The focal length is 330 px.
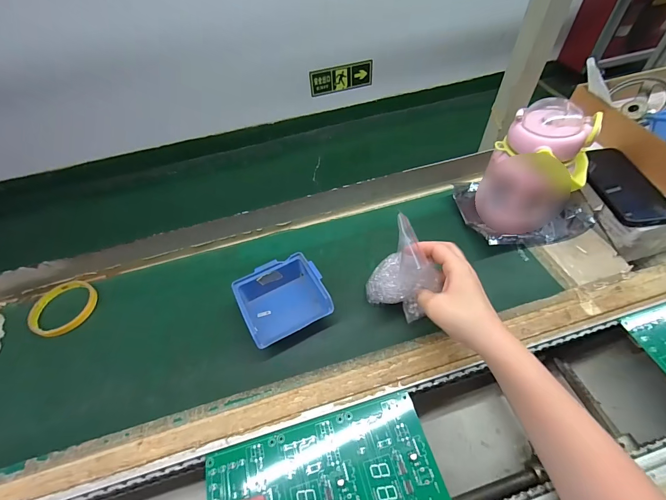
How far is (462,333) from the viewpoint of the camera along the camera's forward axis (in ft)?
1.056

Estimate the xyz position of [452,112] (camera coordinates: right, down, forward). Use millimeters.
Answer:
(755, -868, 2074)

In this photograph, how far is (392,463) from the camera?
0.336 metres

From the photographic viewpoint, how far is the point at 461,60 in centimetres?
210.1

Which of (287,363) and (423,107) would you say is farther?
(423,107)

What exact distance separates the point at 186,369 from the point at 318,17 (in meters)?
2.465

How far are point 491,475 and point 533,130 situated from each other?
0.431 m

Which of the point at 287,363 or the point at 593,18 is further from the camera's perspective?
the point at 593,18

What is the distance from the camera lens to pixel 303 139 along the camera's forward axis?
1910 mm

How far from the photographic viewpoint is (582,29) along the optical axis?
5.808 ft

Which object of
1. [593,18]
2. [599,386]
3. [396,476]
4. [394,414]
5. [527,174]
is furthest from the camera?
[593,18]

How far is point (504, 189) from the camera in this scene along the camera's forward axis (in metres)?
0.445

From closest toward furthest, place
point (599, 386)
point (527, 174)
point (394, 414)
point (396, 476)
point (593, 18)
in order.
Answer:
point (396, 476) < point (394, 414) < point (527, 174) < point (599, 386) < point (593, 18)

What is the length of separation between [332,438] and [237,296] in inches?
7.64

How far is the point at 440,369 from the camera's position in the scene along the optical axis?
385 mm

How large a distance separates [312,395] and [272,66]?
94.63 inches

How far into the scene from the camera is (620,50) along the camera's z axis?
5.824ft

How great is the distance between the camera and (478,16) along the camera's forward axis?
191.5 centimetres

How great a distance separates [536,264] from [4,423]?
2.298ft

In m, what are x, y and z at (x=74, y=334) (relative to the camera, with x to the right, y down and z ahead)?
(-0.357, 0.116, 0.452)

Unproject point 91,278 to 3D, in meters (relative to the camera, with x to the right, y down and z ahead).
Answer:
(-0.370, 0.043, 0.502)

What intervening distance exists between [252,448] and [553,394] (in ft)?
0.987

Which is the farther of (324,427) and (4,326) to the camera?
(4,326)
